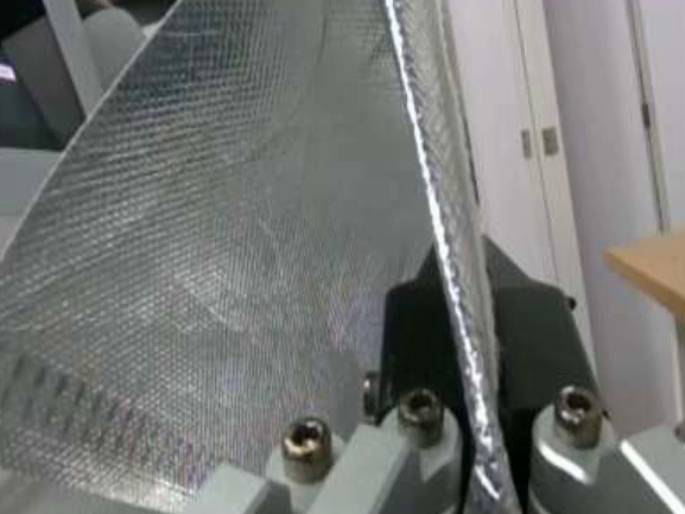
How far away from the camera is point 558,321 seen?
11.5 centimetres

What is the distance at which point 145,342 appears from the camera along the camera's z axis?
6.39 inches

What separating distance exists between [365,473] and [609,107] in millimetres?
1269

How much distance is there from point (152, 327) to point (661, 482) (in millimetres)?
130

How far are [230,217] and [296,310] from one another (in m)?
0.03

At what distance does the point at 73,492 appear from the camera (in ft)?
0.52

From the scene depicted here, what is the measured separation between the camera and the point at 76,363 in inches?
6.14

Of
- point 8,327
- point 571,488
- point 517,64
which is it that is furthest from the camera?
point 517,64

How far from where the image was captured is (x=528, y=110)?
1.09 meters

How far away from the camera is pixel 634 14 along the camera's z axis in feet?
3.83

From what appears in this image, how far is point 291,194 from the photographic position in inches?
6.72

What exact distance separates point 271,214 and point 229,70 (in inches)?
1.25

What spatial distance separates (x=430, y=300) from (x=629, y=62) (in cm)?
124.3

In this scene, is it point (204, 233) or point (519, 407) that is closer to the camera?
point (519, 407)

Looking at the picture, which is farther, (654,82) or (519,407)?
(654,82)

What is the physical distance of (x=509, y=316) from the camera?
4.55 inches

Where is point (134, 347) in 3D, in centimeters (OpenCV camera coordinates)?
(-5.4, 1.8, 16.1)

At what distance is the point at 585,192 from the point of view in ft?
3.98

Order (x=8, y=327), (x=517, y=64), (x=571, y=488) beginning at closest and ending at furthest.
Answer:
(x=571, y=488)
(x=8, y=327)
(x=517, y=64)

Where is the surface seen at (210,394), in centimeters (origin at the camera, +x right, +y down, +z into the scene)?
(-3.6, 2.9, 16.9)

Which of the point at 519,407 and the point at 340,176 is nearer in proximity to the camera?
the point at 519,407

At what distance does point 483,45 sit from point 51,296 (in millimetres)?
1099

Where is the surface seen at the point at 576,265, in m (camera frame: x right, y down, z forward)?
(0.475, 0.013, 1.124)
